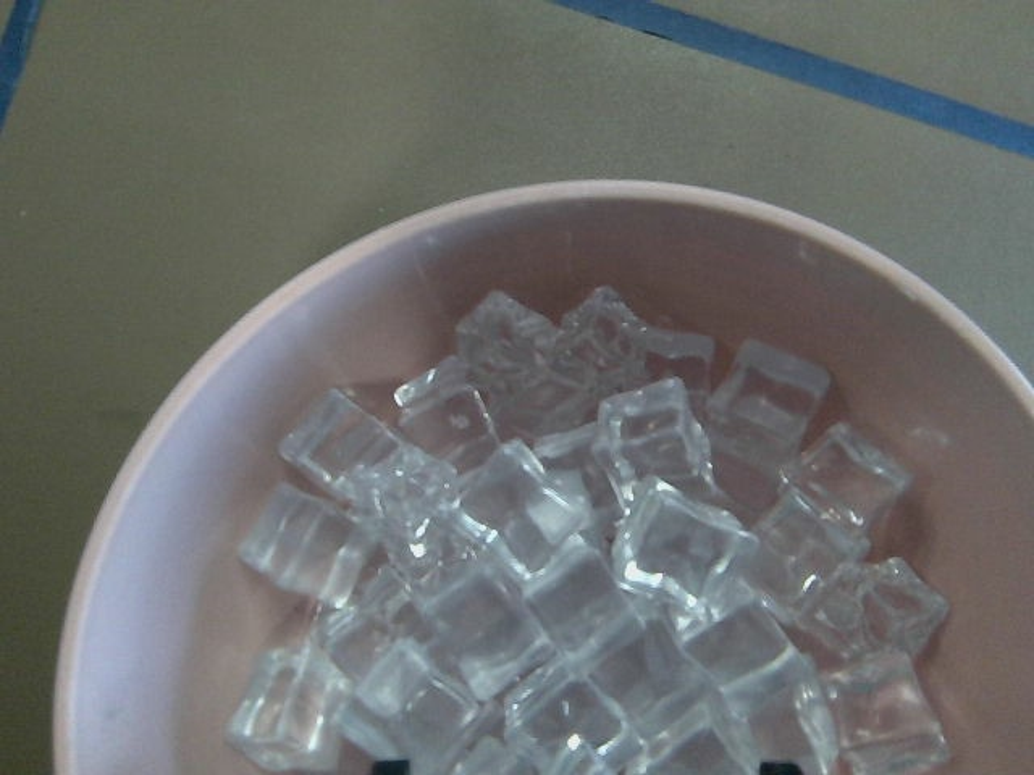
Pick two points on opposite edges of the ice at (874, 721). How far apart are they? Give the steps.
Real size ≈ 2.1 cm
Endpoints: (839, 734), (926, 702)
Size in pixels = √((926 - 839)² + (734 - 702)²) = 93 px
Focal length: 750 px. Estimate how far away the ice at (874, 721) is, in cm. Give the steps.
Distance = focal length × real size / size in pixels = 750 × 2.1 / 93 = 16.9 cm
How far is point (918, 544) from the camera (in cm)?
18.4
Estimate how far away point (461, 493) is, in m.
0.18
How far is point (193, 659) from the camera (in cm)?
17.3
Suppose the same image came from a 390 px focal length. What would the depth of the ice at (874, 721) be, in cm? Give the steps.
Distance = focal length × real size / size in pixels = 390 × 2.1 / 93 = 8.8 cm
